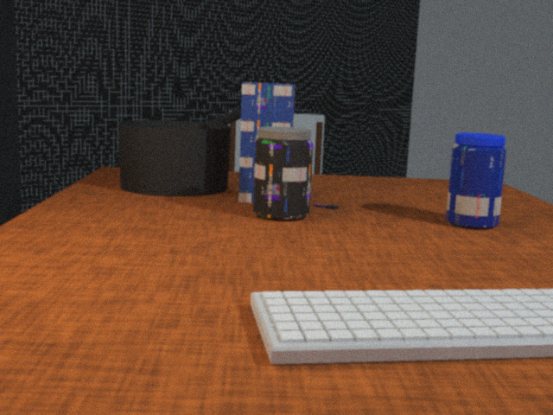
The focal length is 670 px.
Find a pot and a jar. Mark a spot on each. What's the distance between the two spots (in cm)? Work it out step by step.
Pot: at (175, 156), depth ≈ 112.7 cm
Jar: at (282, 174), depth ≈ 96.0 cm
Gap across the image ≈ 18.2 cm
Depth gap = 112.7 - 96.0 = 16.7 cm
Total distance = √(gap across the image² + depth gap²) = √(18.2² + 16.7²) = 24.7 cm
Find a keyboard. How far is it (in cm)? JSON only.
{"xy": [403, 325], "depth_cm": 53.2}
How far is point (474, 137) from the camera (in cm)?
95.4
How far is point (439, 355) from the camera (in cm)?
50.5
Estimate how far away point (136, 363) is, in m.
0.482
